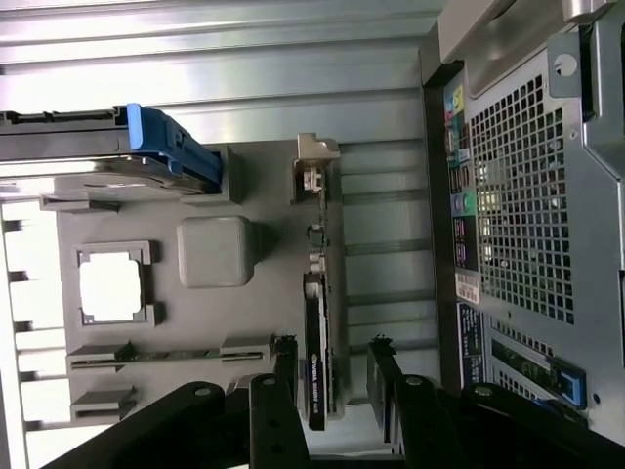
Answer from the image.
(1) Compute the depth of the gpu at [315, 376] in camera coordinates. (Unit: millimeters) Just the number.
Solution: 220
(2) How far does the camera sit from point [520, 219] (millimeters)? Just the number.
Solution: 194
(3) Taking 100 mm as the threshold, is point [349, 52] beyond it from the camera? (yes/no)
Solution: Yes.
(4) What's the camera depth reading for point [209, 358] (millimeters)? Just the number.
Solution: 273
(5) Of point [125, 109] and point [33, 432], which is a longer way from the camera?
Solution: point [33, 432]
